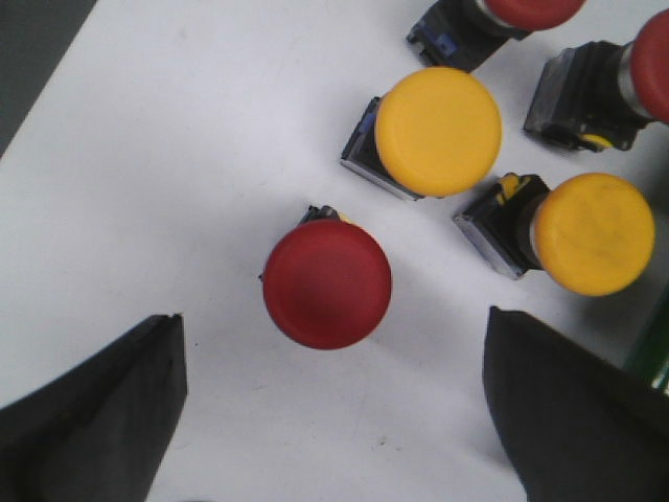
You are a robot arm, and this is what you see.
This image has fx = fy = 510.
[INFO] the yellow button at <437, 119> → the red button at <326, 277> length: 2.2 inches
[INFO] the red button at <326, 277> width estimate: 1.5 inches
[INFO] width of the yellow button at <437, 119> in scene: 1.5 inches
